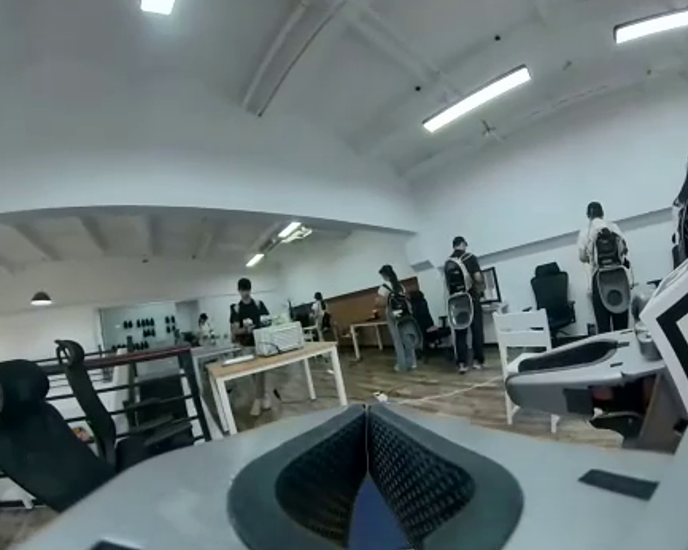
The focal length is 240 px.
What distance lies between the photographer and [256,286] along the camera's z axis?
17.540 ft

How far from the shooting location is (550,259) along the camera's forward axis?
2.493m

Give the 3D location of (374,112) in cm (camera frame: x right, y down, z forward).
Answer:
(34.2, -199.5, 262.1)

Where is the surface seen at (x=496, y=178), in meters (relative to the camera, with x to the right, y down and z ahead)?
(2.091, -1.368, 2.858)

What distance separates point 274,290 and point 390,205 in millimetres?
3382

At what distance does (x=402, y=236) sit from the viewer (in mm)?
4138

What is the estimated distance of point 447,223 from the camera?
3.474 meters

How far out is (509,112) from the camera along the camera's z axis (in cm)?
233.8

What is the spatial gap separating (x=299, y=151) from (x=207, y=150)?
101.1cm

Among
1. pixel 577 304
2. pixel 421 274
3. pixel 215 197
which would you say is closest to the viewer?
pixel 215 197

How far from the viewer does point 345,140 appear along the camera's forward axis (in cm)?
306.8

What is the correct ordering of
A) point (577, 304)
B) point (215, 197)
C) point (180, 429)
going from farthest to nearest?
point (577, 304)
point (215, 197)
point (180, 429)

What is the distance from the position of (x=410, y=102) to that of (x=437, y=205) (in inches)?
64.15

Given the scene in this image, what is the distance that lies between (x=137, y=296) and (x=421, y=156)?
20.593 feet

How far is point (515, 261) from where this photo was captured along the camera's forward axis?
112.34 inches

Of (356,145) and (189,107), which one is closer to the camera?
(189,107)

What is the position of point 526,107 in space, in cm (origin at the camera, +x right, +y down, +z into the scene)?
(224.7, -216.6, 220.8)

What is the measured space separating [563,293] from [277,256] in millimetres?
5449

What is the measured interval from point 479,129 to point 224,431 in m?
4.683

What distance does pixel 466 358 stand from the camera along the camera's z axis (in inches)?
98.80

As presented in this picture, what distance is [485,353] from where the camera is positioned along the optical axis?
9.609ft

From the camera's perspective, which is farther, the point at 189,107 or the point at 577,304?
the point at 577,304

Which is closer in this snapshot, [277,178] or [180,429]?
[180,429]
